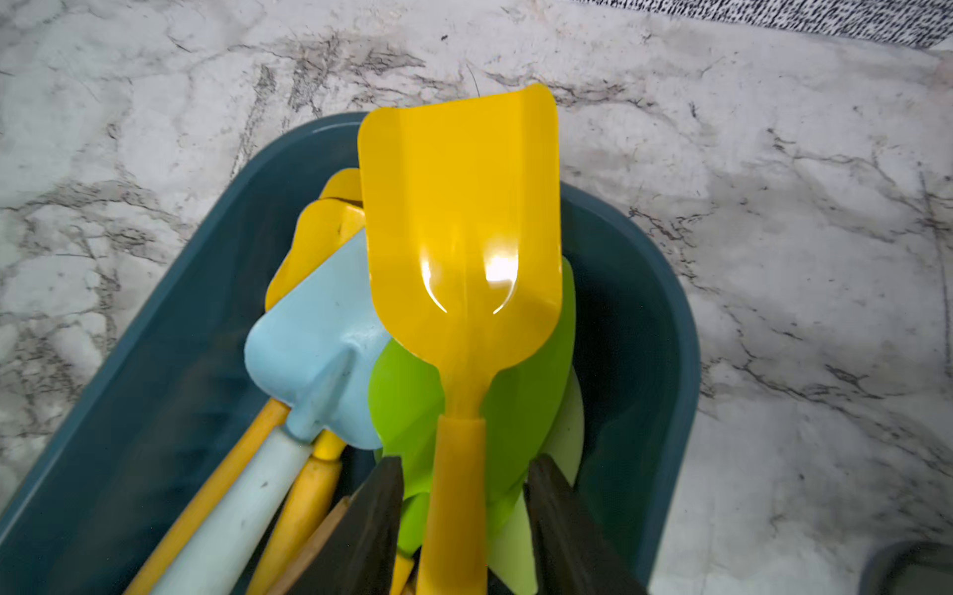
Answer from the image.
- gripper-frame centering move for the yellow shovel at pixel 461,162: left by 2 millimetres; up by 73 millimetres
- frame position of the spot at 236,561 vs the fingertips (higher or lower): lower
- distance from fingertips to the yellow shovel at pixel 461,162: 91 millimetres
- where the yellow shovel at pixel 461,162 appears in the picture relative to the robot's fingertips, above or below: above
